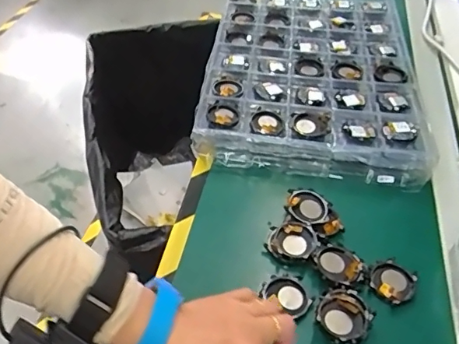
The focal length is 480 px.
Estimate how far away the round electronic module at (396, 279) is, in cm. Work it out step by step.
Edge pixels: (369, 268), (413, 296)
True size ≈ 5.4 cm
Apparent size = √((413 - 369)² + (296 - 268)²) = 52 px
Depth = focal length × true size / apparent size = 480 × 5.4 / 52 = 49.8 cm
